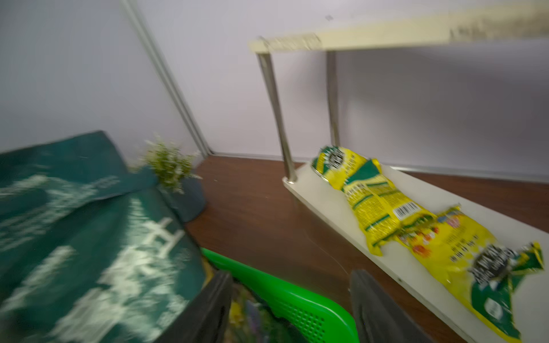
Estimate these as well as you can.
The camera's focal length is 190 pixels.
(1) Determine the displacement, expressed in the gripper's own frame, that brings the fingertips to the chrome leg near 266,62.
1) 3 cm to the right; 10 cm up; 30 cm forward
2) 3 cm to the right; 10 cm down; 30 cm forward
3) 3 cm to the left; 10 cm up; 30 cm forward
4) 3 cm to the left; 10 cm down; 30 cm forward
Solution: 3)
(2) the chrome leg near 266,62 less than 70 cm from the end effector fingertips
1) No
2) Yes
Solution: 2)
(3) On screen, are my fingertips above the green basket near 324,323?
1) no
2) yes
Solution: 2)
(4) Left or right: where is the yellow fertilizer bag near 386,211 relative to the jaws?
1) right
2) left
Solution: 1)
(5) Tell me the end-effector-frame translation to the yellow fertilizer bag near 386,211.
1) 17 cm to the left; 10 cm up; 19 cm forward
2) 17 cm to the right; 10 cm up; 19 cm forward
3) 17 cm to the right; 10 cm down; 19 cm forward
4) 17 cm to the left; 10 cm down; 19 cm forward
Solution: 3)
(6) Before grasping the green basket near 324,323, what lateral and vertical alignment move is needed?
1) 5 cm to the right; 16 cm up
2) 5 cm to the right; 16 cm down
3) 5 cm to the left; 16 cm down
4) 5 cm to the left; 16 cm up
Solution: 2)
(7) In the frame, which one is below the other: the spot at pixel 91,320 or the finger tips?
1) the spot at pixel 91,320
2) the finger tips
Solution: 1)
